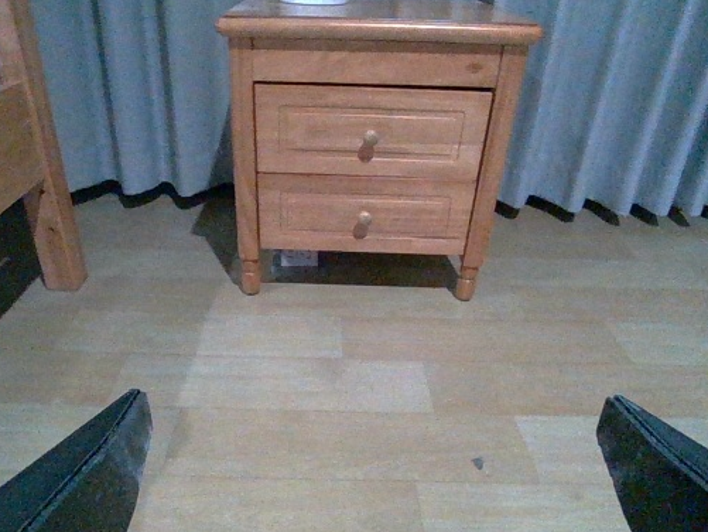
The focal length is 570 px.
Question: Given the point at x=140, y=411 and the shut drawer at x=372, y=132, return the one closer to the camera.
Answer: the point at x=140, y=411

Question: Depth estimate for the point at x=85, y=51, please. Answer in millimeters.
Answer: around 1152 mm

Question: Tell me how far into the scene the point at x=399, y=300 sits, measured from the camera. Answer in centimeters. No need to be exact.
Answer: around 110 cm

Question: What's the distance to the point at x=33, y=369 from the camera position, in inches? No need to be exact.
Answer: around 33 in

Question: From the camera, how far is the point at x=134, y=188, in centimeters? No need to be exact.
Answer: around 127 cm

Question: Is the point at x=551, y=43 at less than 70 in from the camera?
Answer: yes

